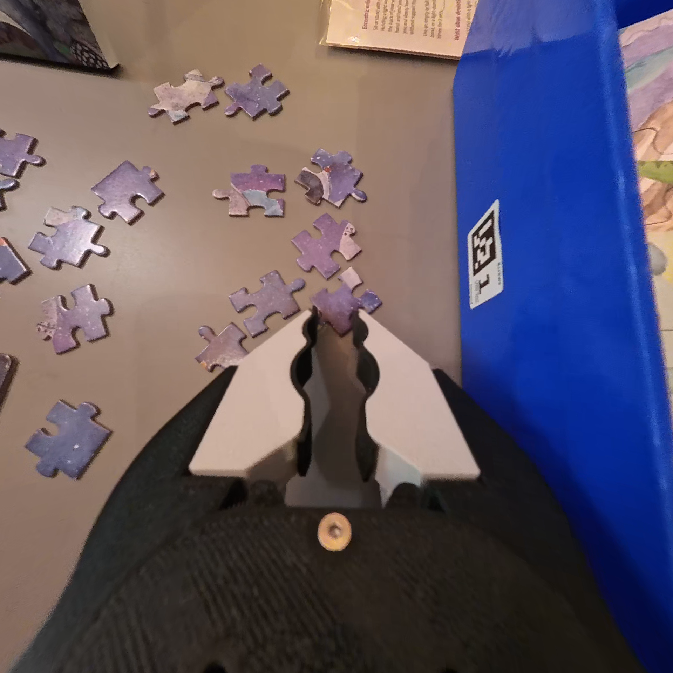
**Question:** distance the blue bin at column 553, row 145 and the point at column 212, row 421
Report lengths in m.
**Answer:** 0.122 meters

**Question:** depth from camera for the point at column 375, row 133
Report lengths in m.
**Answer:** 0.175 meters

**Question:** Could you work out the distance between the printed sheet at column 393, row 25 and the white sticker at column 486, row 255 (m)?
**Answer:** 0.178 meters

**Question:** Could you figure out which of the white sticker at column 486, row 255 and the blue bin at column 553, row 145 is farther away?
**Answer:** the white sticker

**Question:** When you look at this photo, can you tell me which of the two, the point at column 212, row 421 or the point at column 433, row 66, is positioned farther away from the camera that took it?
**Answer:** the point at column 433, row 66

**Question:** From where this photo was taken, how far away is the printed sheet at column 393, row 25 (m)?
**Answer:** 0.184 meters

